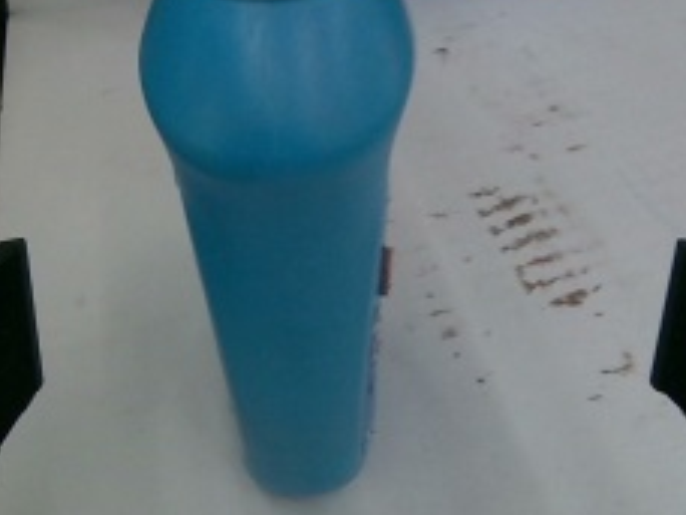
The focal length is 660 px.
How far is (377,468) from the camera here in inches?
9.21

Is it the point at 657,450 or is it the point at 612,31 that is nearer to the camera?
the point at 657,450

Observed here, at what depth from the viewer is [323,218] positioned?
0.12 m

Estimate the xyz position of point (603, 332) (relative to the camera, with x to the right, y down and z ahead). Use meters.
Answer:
(0.102, 0.029, 0.270)

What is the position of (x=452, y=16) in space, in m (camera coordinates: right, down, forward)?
(0.069, -0.152, 0.413)

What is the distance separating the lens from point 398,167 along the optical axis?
327mm

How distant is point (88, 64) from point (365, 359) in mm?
296

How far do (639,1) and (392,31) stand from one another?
38.1 centimetres

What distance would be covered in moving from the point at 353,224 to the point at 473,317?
0.16 meters

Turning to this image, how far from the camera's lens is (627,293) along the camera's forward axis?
0.28 m

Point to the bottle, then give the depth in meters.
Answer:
[287, 212], 0.116 meters

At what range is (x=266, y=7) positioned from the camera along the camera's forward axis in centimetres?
10.1

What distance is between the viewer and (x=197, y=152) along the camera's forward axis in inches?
4.26

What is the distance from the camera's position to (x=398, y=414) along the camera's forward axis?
24.7 centimetres

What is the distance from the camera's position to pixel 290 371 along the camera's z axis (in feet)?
0.53

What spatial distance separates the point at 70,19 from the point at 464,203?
0.28 meters

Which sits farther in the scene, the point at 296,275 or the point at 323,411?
the point at 323,411

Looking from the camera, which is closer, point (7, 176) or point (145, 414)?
point (145, 414)
